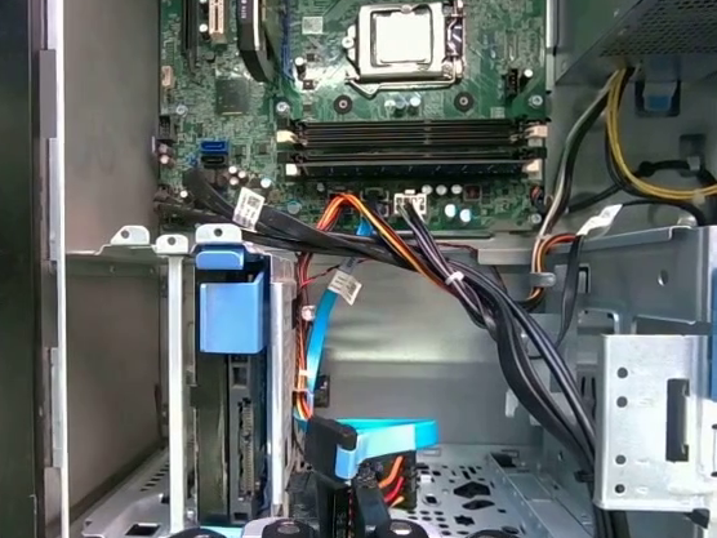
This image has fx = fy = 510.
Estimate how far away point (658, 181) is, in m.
0.313
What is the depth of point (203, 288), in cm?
19.0
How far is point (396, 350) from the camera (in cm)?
34.1
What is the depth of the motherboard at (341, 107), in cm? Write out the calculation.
Real size ≈ 24.4 cm
Edge pixels: (160, 107), (546, 107)
Size in pixels = 546 − 160 = 386 px
Distance from the camera = focal length × real size ÷ size in pixels = 510 × 24.4 ÷ 386 = 32.2 cm
